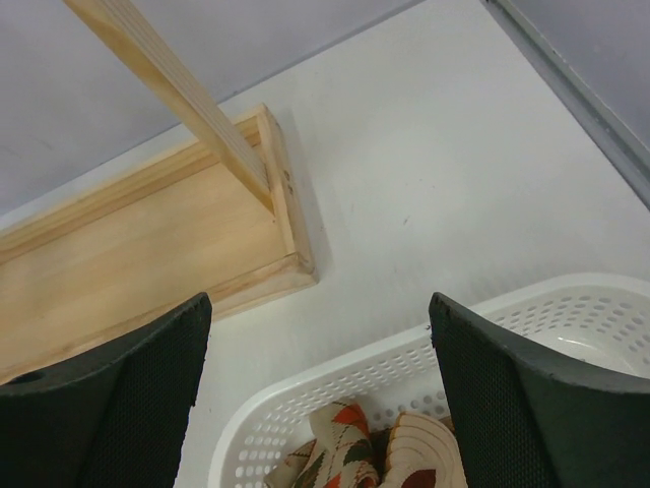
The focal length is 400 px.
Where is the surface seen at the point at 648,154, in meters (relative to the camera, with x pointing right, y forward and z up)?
(0.318, 0.384, 0.089)

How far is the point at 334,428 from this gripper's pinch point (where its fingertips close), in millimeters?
209

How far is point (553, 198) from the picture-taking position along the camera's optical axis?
37.8 centimetres

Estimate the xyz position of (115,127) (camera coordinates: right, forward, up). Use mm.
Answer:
(-330, 625, 186)

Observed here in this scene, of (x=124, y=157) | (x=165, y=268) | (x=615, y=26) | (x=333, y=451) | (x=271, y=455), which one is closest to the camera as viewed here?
(x=333, y=451)

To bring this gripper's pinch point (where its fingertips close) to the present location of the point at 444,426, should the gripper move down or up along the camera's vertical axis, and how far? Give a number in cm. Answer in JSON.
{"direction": "down", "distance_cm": 10.8}

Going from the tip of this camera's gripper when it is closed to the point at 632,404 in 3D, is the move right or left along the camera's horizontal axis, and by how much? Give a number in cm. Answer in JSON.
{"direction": "right", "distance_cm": 4.3}

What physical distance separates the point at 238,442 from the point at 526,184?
0.353 metres

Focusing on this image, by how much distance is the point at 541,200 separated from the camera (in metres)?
0.381

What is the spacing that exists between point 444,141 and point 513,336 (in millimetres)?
380

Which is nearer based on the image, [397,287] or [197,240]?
[397,287]

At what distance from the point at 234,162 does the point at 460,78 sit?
29.2 cm

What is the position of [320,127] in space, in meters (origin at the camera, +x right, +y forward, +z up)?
(-0.004, 0.516, 0.152)

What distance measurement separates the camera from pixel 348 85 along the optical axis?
530mm

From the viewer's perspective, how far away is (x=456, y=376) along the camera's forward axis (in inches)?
4.69

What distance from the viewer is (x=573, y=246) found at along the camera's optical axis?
35.4cm

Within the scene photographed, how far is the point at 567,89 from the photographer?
1.508 feet

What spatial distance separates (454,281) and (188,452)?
0.317 m

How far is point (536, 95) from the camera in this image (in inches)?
16.87

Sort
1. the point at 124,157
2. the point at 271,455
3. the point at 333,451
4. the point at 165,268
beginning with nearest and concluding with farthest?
the point at 333,451, the point at 271,455, the point at 165,268, the point at 124,157

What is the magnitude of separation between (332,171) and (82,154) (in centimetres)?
44.8

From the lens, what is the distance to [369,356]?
29.0 cm

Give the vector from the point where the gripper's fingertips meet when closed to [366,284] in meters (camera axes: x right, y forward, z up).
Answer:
(0.046, 0.259, -0.019)

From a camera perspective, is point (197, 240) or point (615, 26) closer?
point (615, 26)

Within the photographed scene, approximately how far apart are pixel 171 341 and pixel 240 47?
56.4cm

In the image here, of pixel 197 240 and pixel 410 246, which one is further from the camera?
pixel 197 240

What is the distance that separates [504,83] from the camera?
1.471 feet
